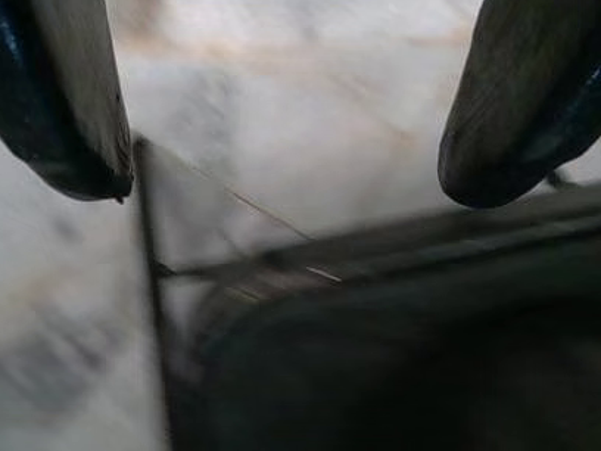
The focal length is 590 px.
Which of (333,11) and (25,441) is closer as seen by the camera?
(333,11)

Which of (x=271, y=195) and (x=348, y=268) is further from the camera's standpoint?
(x=271, y=195)

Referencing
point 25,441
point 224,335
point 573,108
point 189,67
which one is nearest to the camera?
point 573,108

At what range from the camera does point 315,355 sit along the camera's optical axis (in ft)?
0.91

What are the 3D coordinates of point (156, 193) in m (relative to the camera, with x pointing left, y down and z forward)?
(0.156, -0.035, 0.637)

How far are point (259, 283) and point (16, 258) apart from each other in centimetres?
46.8

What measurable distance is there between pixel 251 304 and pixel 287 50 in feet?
1.42

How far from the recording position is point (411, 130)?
0.69m

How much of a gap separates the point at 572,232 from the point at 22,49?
294 millimetres

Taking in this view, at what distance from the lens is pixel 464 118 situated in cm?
9.7

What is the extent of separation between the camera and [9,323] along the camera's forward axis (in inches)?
26.08

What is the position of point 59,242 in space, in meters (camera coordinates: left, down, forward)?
(0.264, 0.018, 0.633)

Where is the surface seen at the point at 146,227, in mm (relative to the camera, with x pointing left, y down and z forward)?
(140, 2, 530)

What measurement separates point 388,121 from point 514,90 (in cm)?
61.4

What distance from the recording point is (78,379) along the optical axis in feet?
2.35

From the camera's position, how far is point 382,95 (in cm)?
67.0

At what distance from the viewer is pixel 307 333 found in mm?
273

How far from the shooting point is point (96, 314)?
673 mm

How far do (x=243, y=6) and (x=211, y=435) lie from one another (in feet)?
1.54

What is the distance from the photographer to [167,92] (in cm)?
61.4

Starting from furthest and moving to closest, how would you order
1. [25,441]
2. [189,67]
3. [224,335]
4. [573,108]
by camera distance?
1. [25,441]
2. [189,67]
3. [224,335]
4. [573,108]

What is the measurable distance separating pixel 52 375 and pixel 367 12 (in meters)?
0.56

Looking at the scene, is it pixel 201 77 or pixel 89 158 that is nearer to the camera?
pixel 89 158
